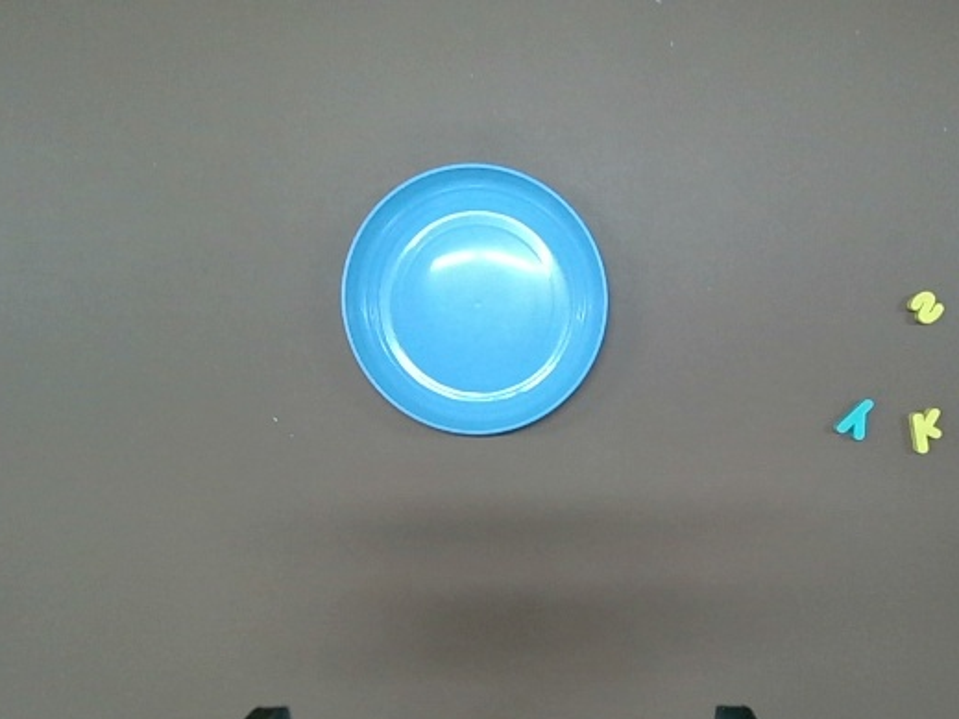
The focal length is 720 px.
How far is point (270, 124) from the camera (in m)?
0.533
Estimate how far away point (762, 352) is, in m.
0.559
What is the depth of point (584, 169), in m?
0.539
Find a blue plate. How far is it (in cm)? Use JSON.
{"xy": [473, 268], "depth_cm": 54.3}
